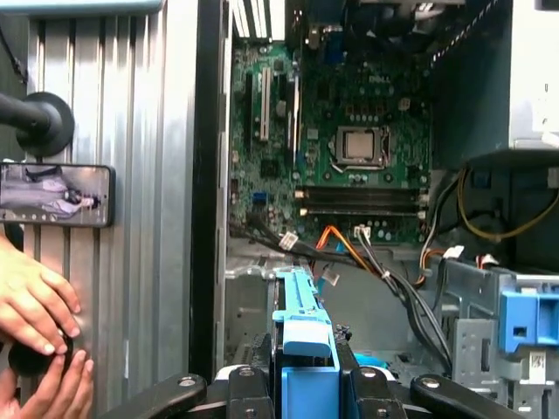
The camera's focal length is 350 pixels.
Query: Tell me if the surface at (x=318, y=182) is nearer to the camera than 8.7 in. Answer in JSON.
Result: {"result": false}
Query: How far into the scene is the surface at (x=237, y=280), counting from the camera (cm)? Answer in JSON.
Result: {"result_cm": 44.0}
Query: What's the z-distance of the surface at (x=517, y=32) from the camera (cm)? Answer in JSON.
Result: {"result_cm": 28.1}
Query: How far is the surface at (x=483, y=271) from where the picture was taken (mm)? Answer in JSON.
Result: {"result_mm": 297}
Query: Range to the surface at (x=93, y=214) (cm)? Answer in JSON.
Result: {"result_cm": 43.1}
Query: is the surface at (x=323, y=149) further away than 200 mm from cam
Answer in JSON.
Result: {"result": true}
